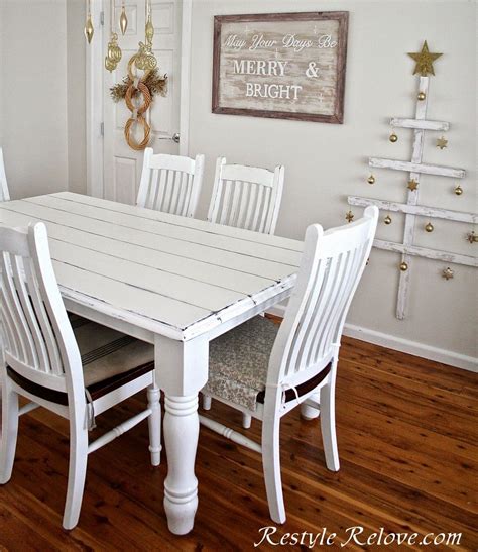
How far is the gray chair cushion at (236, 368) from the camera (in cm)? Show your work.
Edges: (261, 316), (239, 408)
Physical span ≈ 31.5 cm
Span in pixels = √((261 - 239)² + (408 - 316)²) = 95 px
Focal length ≈ 630 px
Distance from the camera = focal length × physical span / span in pixels = 630 × 31.5 / 95 = 208.9 cm
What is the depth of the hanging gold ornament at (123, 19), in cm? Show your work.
Edges: (123, 0), (123, 35)
Physical span ≈ 12.7 cm
Span in pixels = 35 - 0 = 35 px
Distance from the camera = focal length × physical span / span in pixels = 630 × 12.7 / 35 = 228.6 cm
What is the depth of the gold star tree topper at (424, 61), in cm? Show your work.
Edges: (424, 40), (424, 76)
Physical span ≈ 17.3 cm
Span in pixels = 76 - 40 = 36 px
Distance from the camera = focal length × physical span / span in pixels = 630 × 17.3 / 36 = 302.8 cm
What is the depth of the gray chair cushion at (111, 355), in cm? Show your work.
Edges: (78, 348), (153, 348)
Physical span ≈ 25.7 cm
Span in pixels = 153 - 78 = 75 px
Distance from the camera = focal length × physical span / span in pixels = 630 × 25.7 / 75 = 215.9 cm
